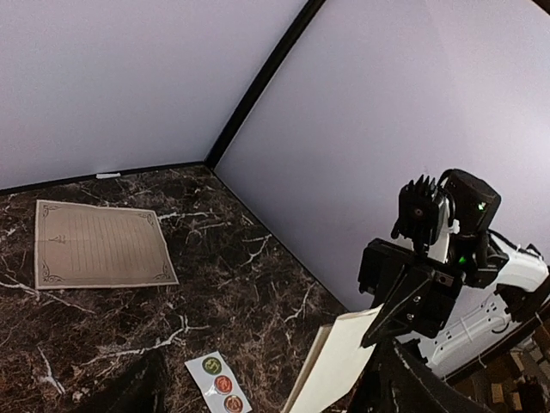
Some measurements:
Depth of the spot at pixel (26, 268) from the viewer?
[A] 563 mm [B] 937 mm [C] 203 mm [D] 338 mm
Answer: D
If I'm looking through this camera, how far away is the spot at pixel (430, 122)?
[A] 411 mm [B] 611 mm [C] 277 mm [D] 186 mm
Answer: B
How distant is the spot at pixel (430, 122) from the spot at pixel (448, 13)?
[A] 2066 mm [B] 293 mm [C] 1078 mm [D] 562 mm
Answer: B
